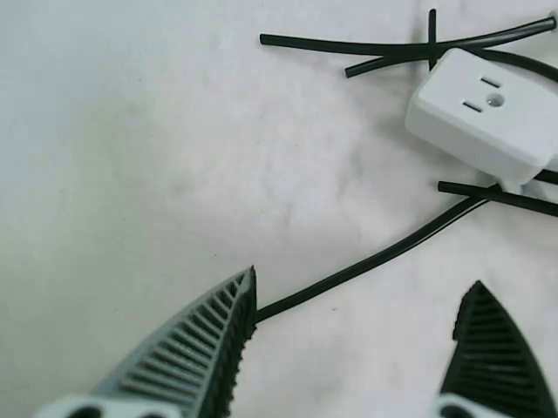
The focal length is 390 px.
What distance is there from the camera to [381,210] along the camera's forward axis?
0.169m

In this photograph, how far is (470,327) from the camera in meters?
0.097

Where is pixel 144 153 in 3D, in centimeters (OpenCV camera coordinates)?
(-6.5, -2.7, 19.0)

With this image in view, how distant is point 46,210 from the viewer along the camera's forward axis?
0.632ft

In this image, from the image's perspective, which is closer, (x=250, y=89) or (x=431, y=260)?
(x=431, y=260)

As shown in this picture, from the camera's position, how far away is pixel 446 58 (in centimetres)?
14.4

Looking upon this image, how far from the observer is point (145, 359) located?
83 millimetres

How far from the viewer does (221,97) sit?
19.0 centimetres

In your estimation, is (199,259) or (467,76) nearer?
(467,76)

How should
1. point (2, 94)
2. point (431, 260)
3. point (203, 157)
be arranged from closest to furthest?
point (431, 260)
point (203, 157)
point (2, 94)

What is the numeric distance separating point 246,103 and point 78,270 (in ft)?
0.365

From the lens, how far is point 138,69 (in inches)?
7.84

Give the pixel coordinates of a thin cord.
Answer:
(375, 259)

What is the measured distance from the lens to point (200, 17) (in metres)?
0.199

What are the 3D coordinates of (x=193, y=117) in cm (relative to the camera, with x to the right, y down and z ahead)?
(-4.1, -4.4, 19.0)

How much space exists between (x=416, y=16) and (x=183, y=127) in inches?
4.74

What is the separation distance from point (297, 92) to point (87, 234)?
12.0cm

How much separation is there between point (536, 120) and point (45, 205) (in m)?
0.211
